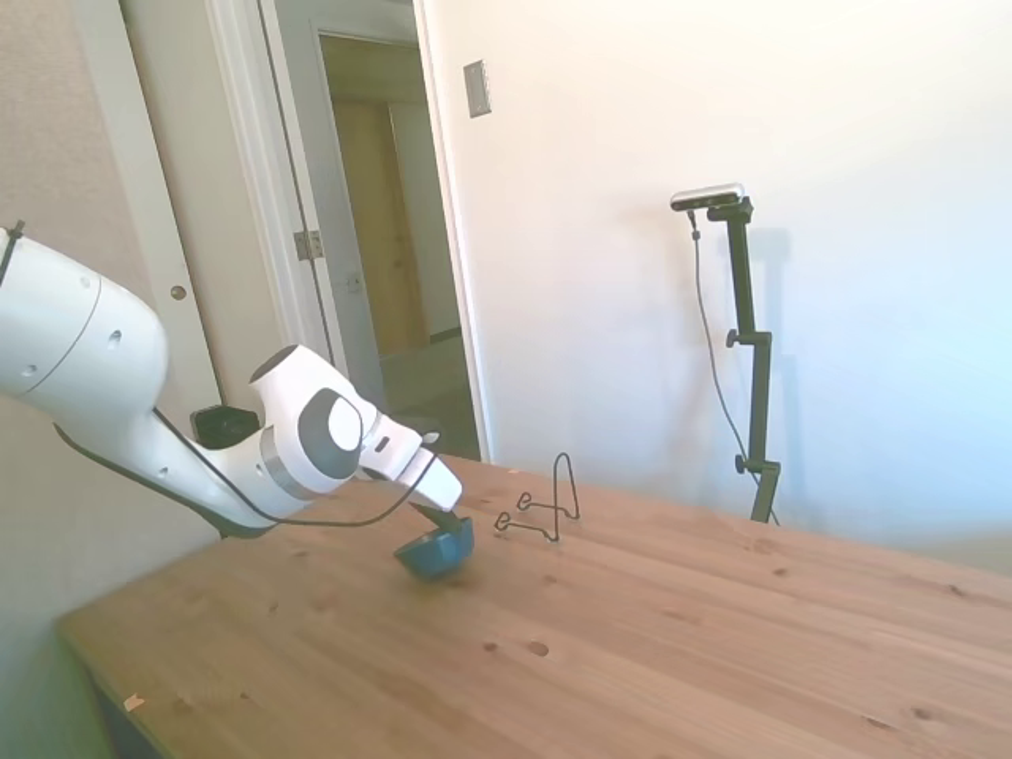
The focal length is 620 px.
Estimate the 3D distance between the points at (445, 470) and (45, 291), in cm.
43.2
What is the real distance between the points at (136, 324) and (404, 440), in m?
0.318
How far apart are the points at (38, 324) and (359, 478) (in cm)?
39.2
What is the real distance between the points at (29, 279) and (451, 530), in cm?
57.4
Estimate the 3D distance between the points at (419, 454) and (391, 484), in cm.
8.8
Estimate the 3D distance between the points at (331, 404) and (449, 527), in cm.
28.9
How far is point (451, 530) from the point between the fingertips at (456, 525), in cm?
1.7
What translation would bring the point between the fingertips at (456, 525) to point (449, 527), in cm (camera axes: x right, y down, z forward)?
-0.7, -0.2, -1.9
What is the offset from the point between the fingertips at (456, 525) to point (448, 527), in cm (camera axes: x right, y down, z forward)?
-0.9, -0.3, -2.1
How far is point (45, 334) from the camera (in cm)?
42.5
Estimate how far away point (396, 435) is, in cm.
73.4
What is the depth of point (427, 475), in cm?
72.6
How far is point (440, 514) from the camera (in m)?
0.838
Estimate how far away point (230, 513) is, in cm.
64.3
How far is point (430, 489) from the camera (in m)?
0.727
